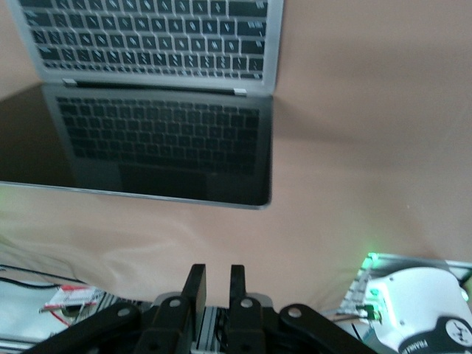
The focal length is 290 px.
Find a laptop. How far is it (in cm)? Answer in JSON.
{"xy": [187, 139], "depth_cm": 26.2}
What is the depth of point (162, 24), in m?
0.31
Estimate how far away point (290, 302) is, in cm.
65.0
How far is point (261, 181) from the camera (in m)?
0.21
